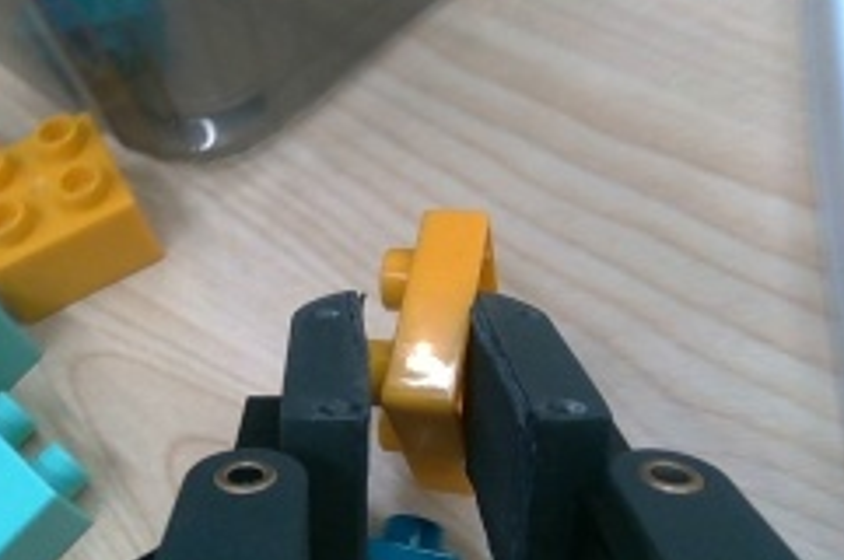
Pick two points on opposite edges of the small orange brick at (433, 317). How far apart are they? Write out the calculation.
Physical size ≈ 3.7 cm
Edges: (416, 475), (445, 211)
Size in the image = sqrt((445 - 416)^2 + (475 - 211)^2) = 266 px
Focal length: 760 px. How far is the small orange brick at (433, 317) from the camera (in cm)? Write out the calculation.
Depth = focal length * physical size / size in the image = 760 * 3.7 / 266 = 10.6 cm
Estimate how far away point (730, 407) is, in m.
0.131
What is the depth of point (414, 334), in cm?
9.5
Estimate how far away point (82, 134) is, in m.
0.156
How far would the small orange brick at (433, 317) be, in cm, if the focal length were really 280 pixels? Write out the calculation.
Depth = focal length * physical size / size in the image = 280 * 3.7 / 266 = 3.9 cm
